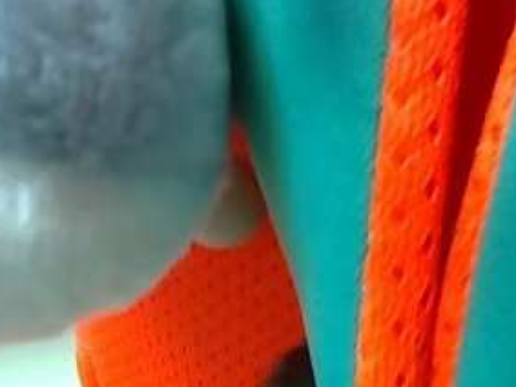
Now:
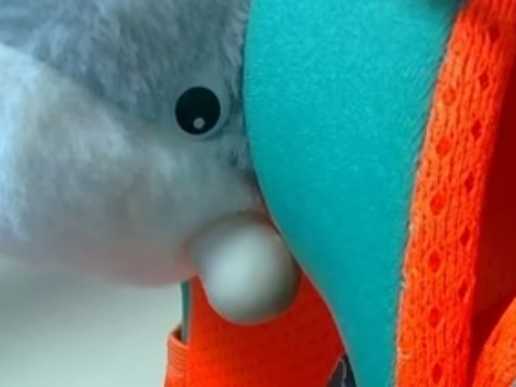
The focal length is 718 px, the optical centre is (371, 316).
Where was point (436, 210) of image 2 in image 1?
moved
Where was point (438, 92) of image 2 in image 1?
moved
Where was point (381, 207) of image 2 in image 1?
moved
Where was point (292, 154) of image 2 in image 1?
moved
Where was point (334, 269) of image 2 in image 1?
moved
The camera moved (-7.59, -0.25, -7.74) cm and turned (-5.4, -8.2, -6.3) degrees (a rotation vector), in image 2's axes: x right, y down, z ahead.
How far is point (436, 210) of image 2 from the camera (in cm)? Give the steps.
Match in image 1: it moved, so can't triangulate
Depth ≈ 7.2 cm
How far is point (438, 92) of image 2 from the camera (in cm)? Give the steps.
Match in image 1: it moved, so can't triangulate
Depth ≈ 6.9 cm
